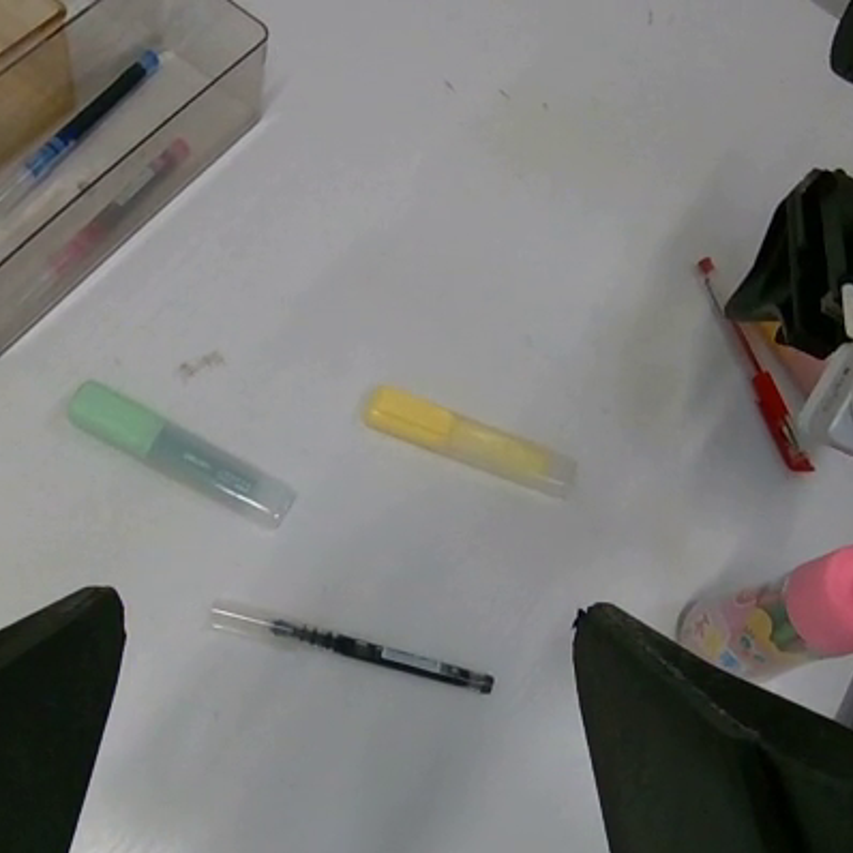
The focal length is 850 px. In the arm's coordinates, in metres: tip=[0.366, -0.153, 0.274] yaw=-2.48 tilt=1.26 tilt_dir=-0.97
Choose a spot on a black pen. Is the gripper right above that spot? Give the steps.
Black pen: at (241, 620)
Going straight down, the gripper lands at: (266, 760)
Error right in the image: about -0.016 m
Error up in the image: about 0.064 m
Image right, in the arm's axes = (cos(yaw), sin(yaw)) = (cos(-2.48), sin(-2.48)) = (-0.789, -0.614)
Image up, in the arm's axes = (-sin(yaw), cos(yaw)) = (0.614, -0.789)
Move = error right * image right + error up * image up = -0.016 * (-0.789, -0.614) + 0.064 * (0.614, -0.789) = (0.052, -0.041) m
Goal = tip + move = (0.366, -0.153) + (0.052, -0.041) = (0.418, -0.194) m
Distance to move = sqrt(0.052^2 + (-0.041)^2) = 0.066 m
Lined up (within 0.02 m)? 0.066 >= 0.02, so no
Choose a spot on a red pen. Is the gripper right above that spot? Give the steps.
Red pen: at (774, 408)
Going straight down, the gripper lands at: (266, 760)
Error right in the image: about 0.289 m
Error up in the image: about 0.207 m
Image right, in the arm's axes = (cos(yaw), sin(yaw)) = (cos(-2.48), sin(-2.48)) = (-0.789, -0.614)
Image up, in the arm's axes = (-sin(yaw), cos(yaw)) = (0.614, -0.789)
Move = error right * image right + error up * image up = 0.289 * (-0.789, -0.614) + 0.207 * (0.614, -0.789) = (-0.101, -0.341) m
Goal = tip + move = (0.366, -0.153) + (-0.101, -0.341) = (0.265, -0.494) m
Distance to move = sqrt((-0.101)^2 + (-0.341)^2) = 0.356 m
Lined up (within 0.02 m)? 0.356 >= 0.02, so no
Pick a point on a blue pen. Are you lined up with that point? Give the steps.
Blue pen: at (46, 159)
Going straight down, the gripper lands at: (266, 760)
Error right in the image: about -0.139 m
Error up in the image: about 0.313 m
Image right, in the arm's axes = (cos(yaw), sin(yaw)) = (cos(-2.48), sin(-2.48)) = (-0.789, -0.614)
Image up, in the arm's axes = (-sin(yaw), cos(yaw)) = (0.614, -0.789)
Move = error right * image right + error up * image up = -0.139 * (-0.789, -0.614) + 0.313 * (0.614, -0.789) = (0.302, -0.162) m
Goal = tip + move = (0.366, -0.153) + (0.302, -0.162) = (0.668, -0.315) m
Distance to move = sqrt(0.302^2 + (-0.162)^2) = 0.343 m
Lined up (within 0.02 m)? 0.343 >= 0.02, so no
